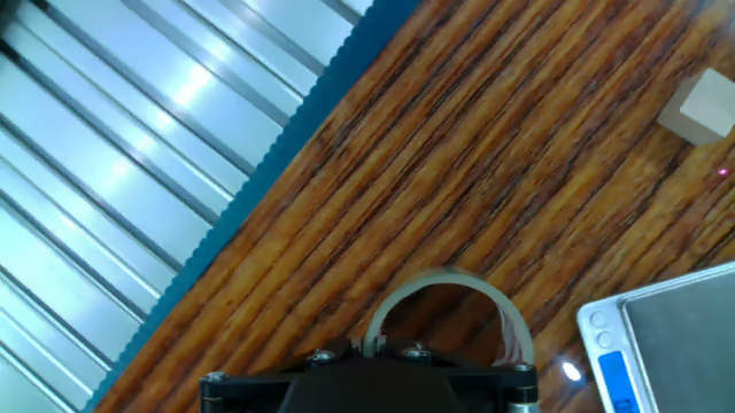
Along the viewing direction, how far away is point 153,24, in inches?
Its depth is about 13.5 inches.
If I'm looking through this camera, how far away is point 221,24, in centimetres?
It's roughly 34.0 centimetres from the lens.
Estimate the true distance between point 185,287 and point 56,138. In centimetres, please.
I'd say 13.4 centimetres.
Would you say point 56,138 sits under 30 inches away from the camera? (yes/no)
Yes.
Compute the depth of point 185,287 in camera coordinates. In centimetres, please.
It's about 34.0 centimetres away.
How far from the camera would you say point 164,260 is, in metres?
Around 0.341 metres.
